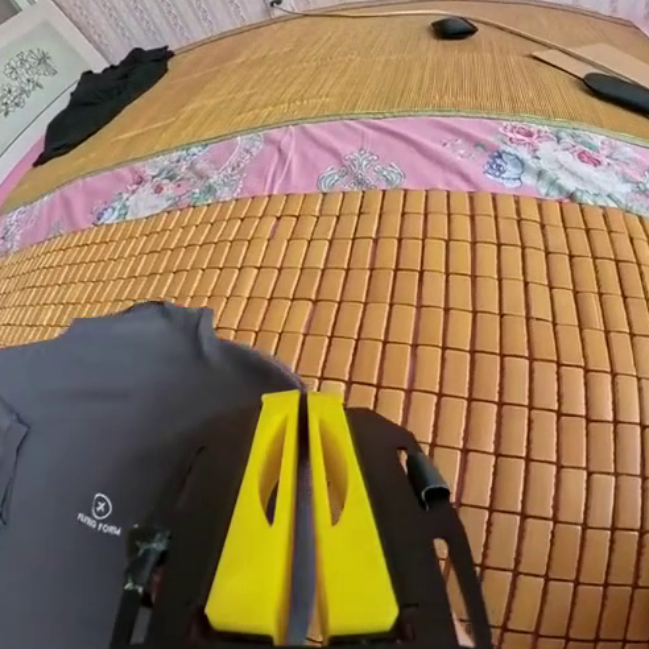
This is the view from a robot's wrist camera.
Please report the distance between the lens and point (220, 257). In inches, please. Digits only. 16.3
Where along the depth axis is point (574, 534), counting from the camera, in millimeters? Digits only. 193
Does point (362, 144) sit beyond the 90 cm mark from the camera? no
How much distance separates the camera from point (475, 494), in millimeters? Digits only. 227
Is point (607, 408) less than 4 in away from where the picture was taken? no
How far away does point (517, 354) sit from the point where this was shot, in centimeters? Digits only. 27.4
